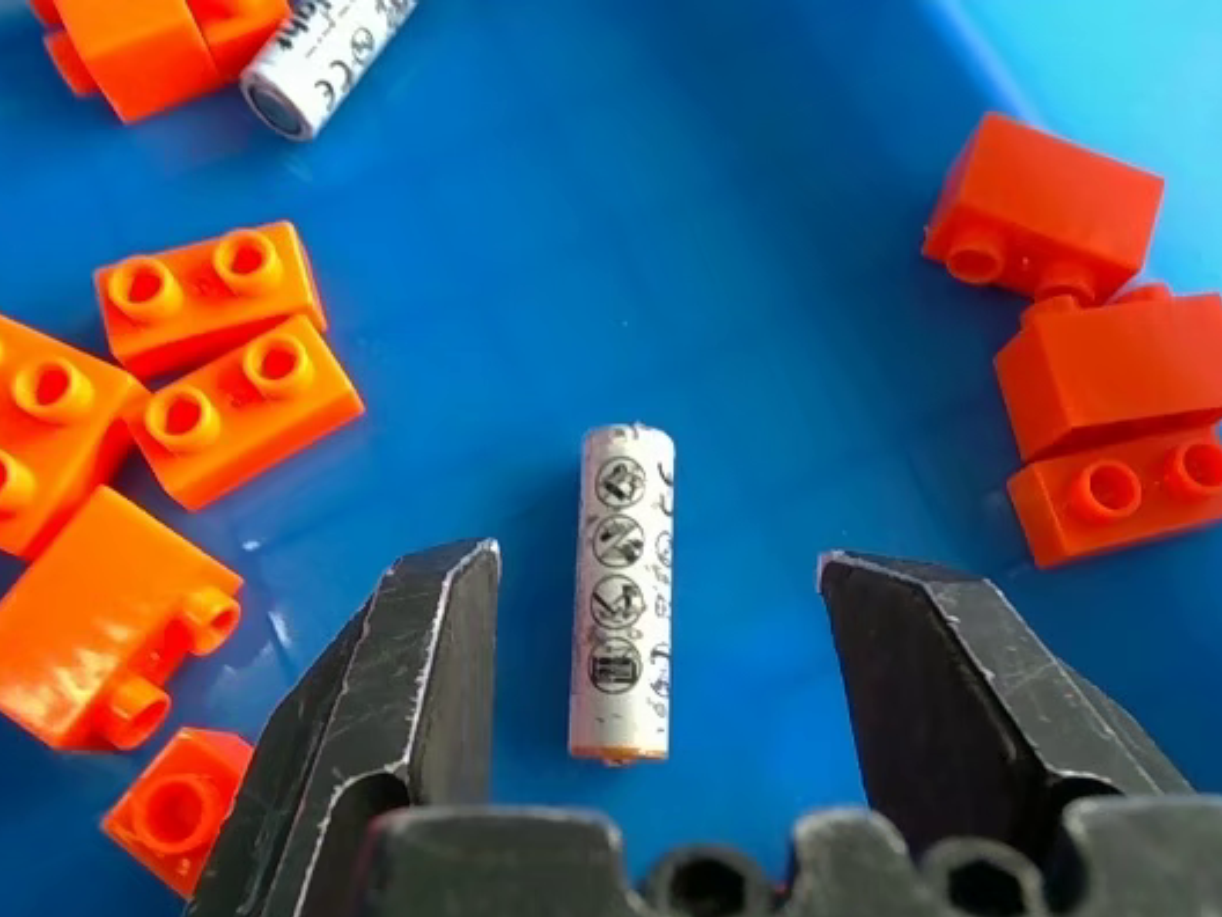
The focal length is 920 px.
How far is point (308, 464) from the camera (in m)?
0.136
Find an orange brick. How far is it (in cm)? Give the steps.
Position in the image: (77, 654)
Endpoints: (27, 729), (177, 535)
Apparent size = √((177 - 27)² + (729 - 535)²) = 245 px
True size ≈ 2.9 cm
Depth = focal length × true size / apparent size = 920 × 2.9 / 245 = 10.9 cm
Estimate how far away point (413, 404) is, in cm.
14.0
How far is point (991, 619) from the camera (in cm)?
7.9
